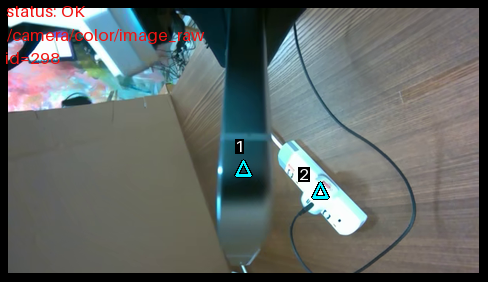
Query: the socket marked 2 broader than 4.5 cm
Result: Yes.
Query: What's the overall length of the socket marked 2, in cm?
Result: Somewhere around 20.3 cm.
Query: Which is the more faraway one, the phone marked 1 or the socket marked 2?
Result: The socket lies farther out.
